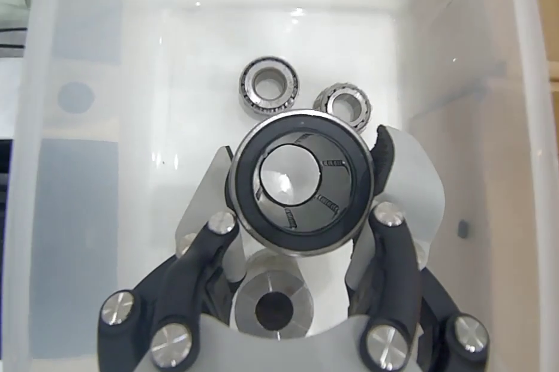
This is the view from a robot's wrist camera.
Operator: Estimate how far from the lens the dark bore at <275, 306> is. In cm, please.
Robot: about 13.6 cm
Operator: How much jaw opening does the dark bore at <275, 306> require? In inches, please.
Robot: about 0.7 in
